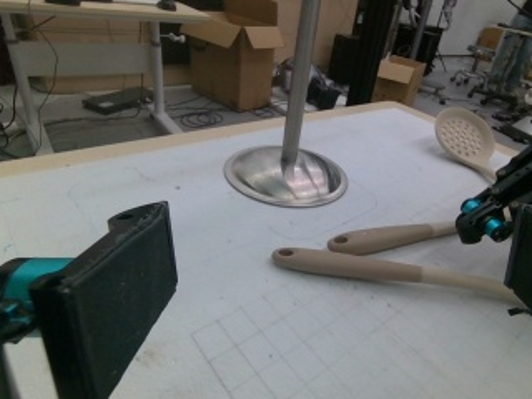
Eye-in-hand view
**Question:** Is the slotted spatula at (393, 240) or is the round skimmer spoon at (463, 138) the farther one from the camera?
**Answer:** The round skimmer spoon, by depth.

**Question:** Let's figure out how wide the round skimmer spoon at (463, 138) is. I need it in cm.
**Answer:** Maybe 10.2 centimetres.

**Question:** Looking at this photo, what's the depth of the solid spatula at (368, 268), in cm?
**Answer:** The solid spatula at (368, 268) sits about 29.6 centimetres away.

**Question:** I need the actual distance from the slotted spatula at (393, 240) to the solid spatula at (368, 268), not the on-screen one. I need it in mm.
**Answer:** They're about 57 millimetres apart.

